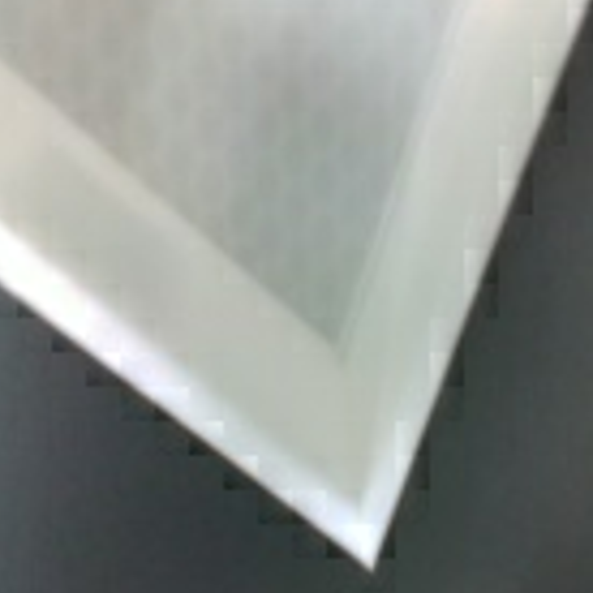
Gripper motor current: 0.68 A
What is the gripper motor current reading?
0.68 A
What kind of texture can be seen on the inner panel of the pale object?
It has a faint, fine repeating pattern.
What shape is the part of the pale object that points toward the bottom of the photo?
It is a sharp, pointed corner where two straight edges meet.
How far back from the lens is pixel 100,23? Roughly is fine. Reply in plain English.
Approximately 135 millimeters.
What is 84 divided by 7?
84 divided by 7 is 12.
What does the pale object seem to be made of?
Possibly plastic, but it's unclear
